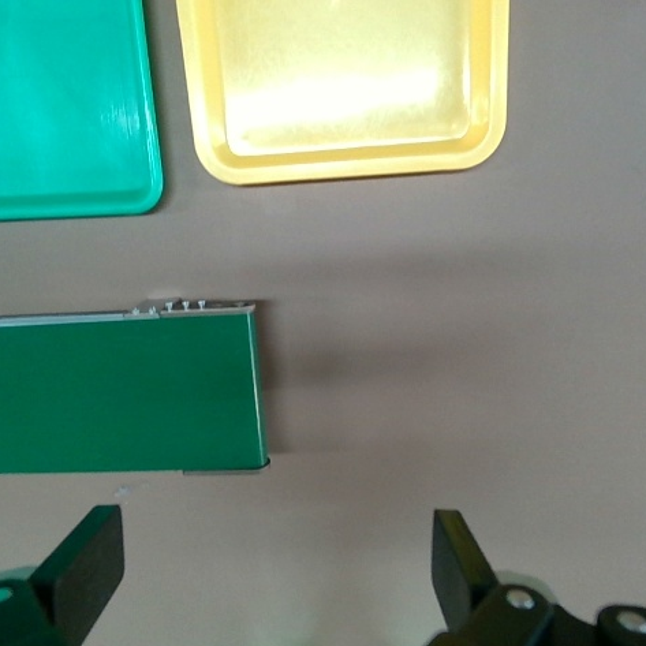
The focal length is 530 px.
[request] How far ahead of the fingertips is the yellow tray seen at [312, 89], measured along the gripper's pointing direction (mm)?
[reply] 329 millimetres
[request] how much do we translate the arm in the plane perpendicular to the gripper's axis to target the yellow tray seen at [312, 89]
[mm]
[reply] 9 millimetres to the right, 235 millimetres up
